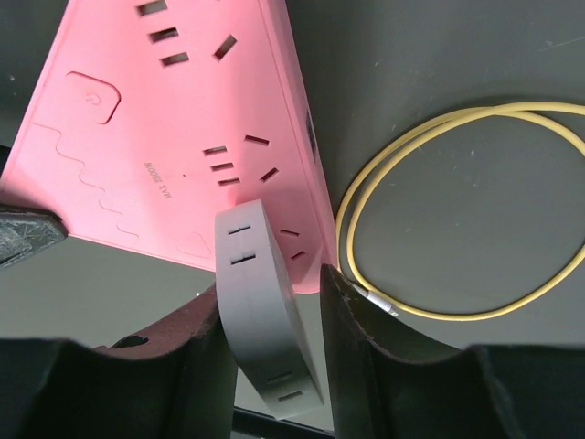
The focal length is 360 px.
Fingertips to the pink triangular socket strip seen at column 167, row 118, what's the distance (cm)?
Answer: About 7.5 cm.
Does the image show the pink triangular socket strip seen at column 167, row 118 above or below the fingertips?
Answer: Above.
